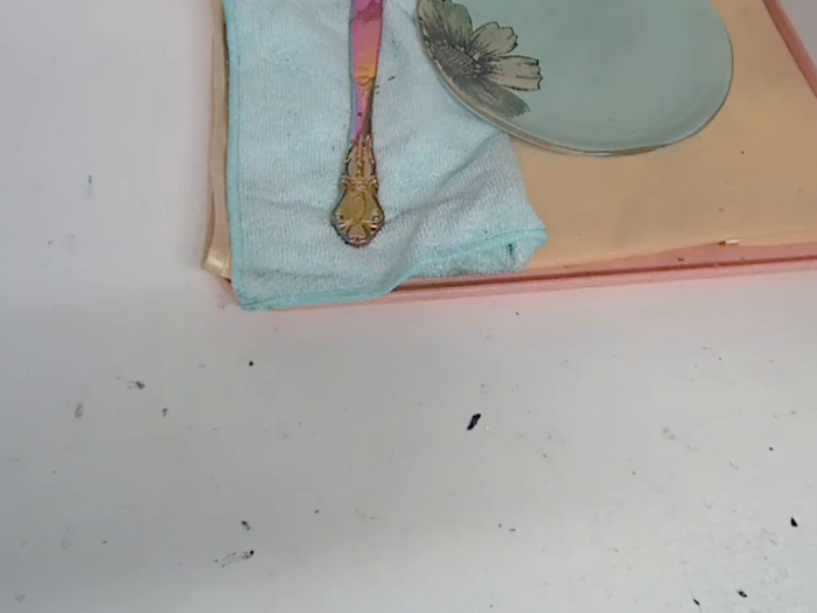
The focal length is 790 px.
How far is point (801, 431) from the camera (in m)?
0.386
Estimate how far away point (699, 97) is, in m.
0.471
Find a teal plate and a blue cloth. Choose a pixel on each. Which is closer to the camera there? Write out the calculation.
Teal plate: pixel (574, 37), depth ≈ 50.3 cm
Blue cloth: pixel (449, 183), depth ≈ 40.8 cm
Compare the depths: 40.8 < 50.3
Closer: blue cloth
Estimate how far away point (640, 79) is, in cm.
48.5
